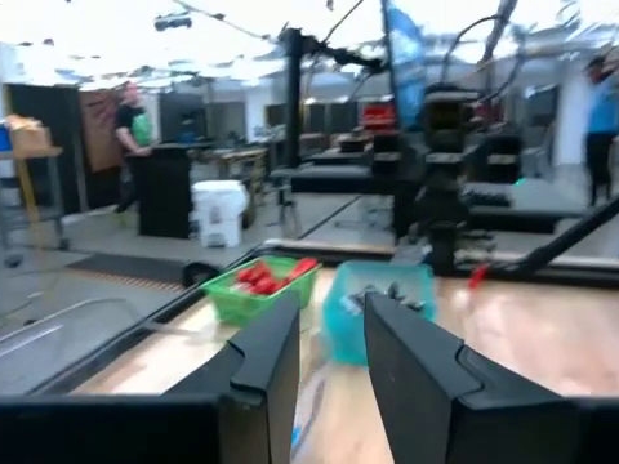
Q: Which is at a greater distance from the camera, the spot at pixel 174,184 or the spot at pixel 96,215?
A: the spot at pixel 96,215
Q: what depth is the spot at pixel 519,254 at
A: about 0.73 m
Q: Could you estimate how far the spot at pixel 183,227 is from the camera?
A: about 4.25 m
